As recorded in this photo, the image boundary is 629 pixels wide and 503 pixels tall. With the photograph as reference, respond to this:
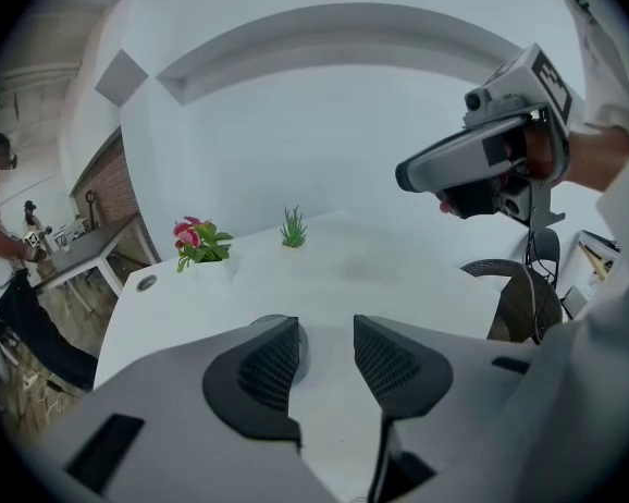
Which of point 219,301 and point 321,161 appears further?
point 321,161

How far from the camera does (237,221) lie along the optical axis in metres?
0.82

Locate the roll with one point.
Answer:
(304,356)

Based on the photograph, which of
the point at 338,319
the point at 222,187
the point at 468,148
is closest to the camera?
the point at 468,148

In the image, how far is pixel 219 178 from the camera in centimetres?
70.6

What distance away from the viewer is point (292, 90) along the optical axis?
1.486ft

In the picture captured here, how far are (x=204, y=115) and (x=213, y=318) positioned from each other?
86.9cm

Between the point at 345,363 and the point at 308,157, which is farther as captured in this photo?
the point at 308,157

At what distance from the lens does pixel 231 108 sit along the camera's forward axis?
519mm

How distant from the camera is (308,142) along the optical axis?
0.55 m

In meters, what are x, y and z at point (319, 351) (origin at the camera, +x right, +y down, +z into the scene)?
(0.006, 0.148, 0.225)

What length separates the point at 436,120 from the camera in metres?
0.39

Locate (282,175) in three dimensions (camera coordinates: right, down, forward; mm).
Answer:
(-138, -316, 644)

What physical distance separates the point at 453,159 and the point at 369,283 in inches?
11.23

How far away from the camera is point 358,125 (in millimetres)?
481

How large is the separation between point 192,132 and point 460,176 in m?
1.03

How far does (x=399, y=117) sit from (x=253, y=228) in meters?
0.81

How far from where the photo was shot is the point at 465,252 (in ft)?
2.04
